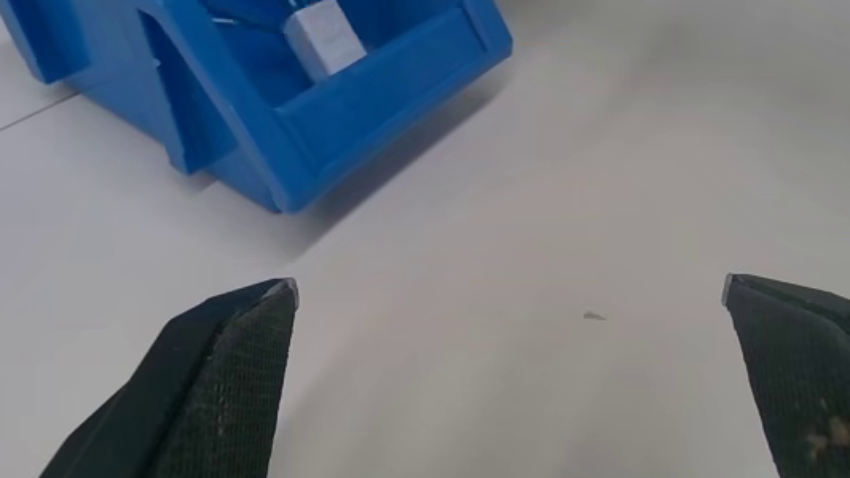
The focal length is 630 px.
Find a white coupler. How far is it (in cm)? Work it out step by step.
Location: (324, 32)
Opposite edges: (295, 54), (349, 23)
Size in the image = √((349 - 295)² + (54 - 23)²) = 62 px
Real size ≈ 2.4 cm
Depth = focal length · real size / size in the image = 630 · 2.4 / 62 = 24.4 cm
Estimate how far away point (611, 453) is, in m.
0.157
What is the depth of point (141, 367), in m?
0.070
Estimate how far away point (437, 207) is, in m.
0.225
